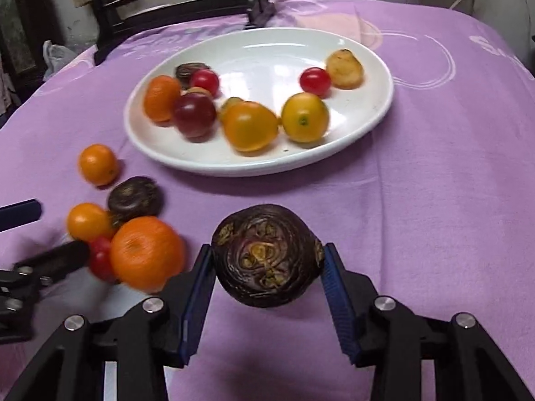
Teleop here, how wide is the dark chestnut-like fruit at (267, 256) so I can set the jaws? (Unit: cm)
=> 4.2cm.
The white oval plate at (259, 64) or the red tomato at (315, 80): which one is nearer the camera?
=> The red tomato.
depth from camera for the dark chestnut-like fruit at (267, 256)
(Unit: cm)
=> 10.3cm.
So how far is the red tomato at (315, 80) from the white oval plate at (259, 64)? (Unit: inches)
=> 4.0in.
